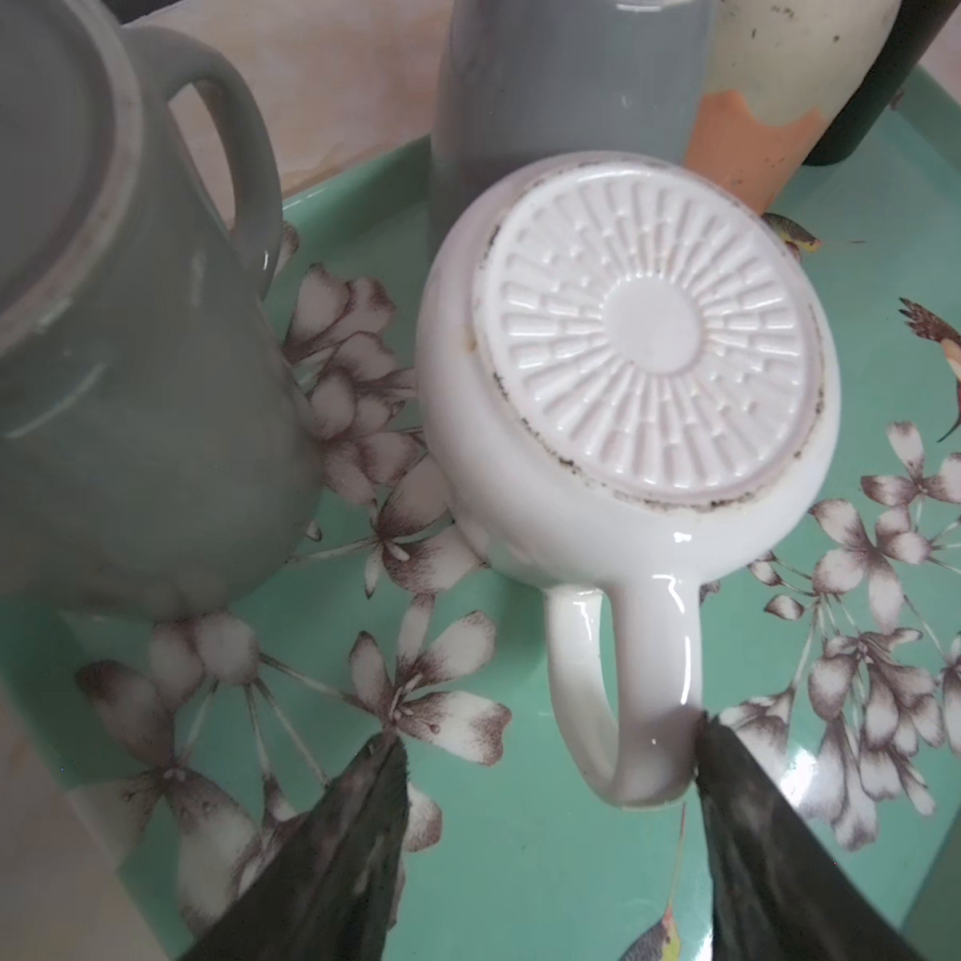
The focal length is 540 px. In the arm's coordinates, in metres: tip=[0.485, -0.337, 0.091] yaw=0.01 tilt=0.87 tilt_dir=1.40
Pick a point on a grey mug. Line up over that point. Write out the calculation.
Grey mug: at (38, 408)
Where the gripper would land: (496, 737)
Gap right in the image: about -0.069 m
Gap up in the image: about 0.040 m
Image right, in the arm's axes = (cos(yaw), sin(yaw)) = (cos(0.01), sin(0.01)) = (1.000, 0.010)
Image up, in the arm's axes = (-sin(yaw), cos(yaw)) = (-0.010, 1.000)
Move = gap right * image right + gap up * image up = -0.069 * (1.000, 0.010) + 0.040 * (-0.010, 1.000) = (-0.069, 0.039) m
New position = tip + move = (0.485, -0.337) + (-0.069, 0.039) = (0.416, -0.298) m
Length of the move = sqrt((-0.069)^2 + 0.039^2) = 0.079 m
Lined up before the move (within 0.02 m)? 0.079 >= 0.02, so no
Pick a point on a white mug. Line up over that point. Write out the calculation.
White mug: at (625, 358)
Where the gripper would land: (496, 737)
Gap right in the image: about 0.012 m
Gap up in the image: about 0.068 m
Image right, in the arm's axes = (cos(yaw), sin(yaw)) = (cos(0.01), sin(0.01)) = (1.000, 0.010)
Image up, in the arm's axes = (-sin(yaw), cos(yaw)) = (-0.010, 1.000)
Move = gap right * image right + gap up * image up = 0.012 * (1.000, 0.010) + 0.068 * (-0.010, 1.000) = (0.011, 0.068) m
New position = tip + move = (0.485, -0.337) + (0.011, 0.068) = (0.496, -0.269) m
Length of the move = sqrt(0.011^2 + 0.068^2) = 0.069 m
Lined up before the move (within 0.02 m)? 0.069 >= 0.02, so no
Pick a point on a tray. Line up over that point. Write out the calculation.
Tray: at (540, 872)
Where the gripper would land: (496, 737)
Gap right in the image: about 0.013 m
Gap up in the image: about -0.033 m
Image right, in the arm's axes = (cos(yaw), sin(yaw)) = (cos(0.01), sin(0.01)) = (1.000, 0.010)
Image up, in the arm's axes = (-sin(yaw), cos(yaw)) = (-0.010, 1.000)
Move = gap right * image right + gap up * image up = 0.013 * (1.000, 0.010) + (-0.033) * (-0.010, 1.000) = (0.013, -0.033) m
New position = tip + move = (0.485, -0.337) + (0.013, -0.033) = (0.498, -0.370) m
Length of the move = sqrt(0.013^2 + (-0.033)^2) = 0.035 m
Lined up before the move (within 0.02 m)? 0.035 >= 0.02, so no
